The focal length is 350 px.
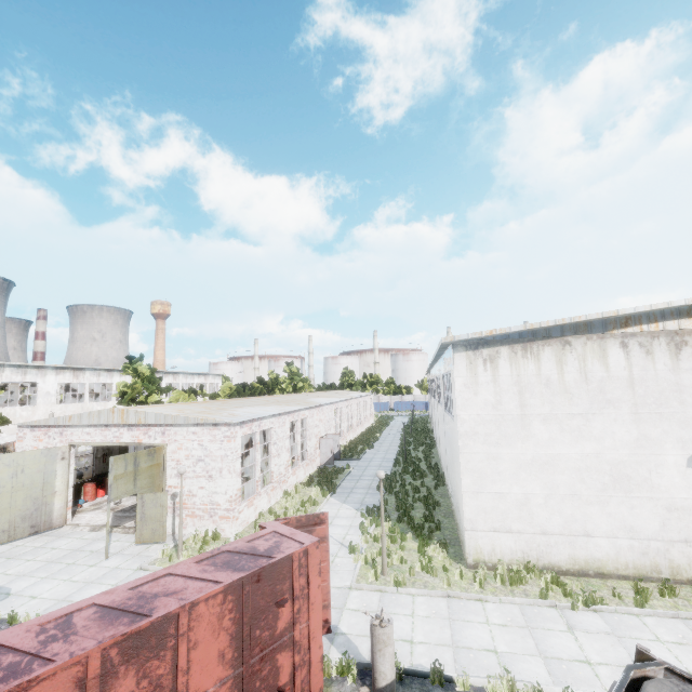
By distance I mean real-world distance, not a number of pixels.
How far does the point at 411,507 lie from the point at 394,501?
1.70 meters

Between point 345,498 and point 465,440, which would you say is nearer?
point 465,440

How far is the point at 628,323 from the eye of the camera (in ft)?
38.9

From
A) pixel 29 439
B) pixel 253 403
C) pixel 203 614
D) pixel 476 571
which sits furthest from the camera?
pixel 253 403

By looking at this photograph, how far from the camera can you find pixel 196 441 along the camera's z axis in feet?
52.9

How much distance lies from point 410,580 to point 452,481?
6050mm

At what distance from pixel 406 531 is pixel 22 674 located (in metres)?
13.6

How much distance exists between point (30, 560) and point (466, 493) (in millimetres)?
17200

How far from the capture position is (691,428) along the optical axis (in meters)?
11.2

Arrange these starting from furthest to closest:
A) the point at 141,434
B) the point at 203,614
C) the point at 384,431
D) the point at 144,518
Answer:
the point at 384,431 → the point at 141,434 → the point at 144,518 → the point at 203,614

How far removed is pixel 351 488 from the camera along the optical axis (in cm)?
2211

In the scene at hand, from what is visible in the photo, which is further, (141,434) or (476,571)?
(141,434)

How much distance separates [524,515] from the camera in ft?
39.1

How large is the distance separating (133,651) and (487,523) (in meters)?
10.9

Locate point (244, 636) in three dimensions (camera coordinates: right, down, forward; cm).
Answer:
(-179, 515, 614)

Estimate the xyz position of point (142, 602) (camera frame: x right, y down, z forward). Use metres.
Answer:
(-3.26, 4.11, 5.53)

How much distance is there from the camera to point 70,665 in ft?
14.5

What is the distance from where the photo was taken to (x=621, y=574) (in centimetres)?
1116

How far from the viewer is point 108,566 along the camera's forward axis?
13125 millimetres

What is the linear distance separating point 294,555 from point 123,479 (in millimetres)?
10985

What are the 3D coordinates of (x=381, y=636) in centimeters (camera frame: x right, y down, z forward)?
(74, 608, 725)

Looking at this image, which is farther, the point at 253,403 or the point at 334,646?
the point at 253,403

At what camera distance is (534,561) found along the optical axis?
460 inches
